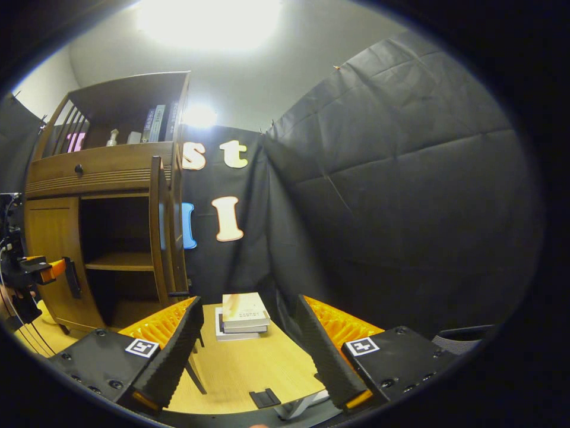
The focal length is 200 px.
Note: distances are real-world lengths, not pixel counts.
<question>What's the spatial distance between pixel [277, 283] and pixel [193, 141]? Tell me briefly.</question>
<answer>roughly 49.2 inches</answer>
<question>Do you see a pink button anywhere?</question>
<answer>no</answer>
<question>What's the z-distance of pixel [290, 191] from the camera? Tell me briefly.</question>
<answer>Maybe 41.5 inches.</answer>
<question>What's the distance between the cabinet at [100, 172] and pixel [276, 300]? Tell me briefly.</question>
<answer>Approximately 45.6 inches.</answer>
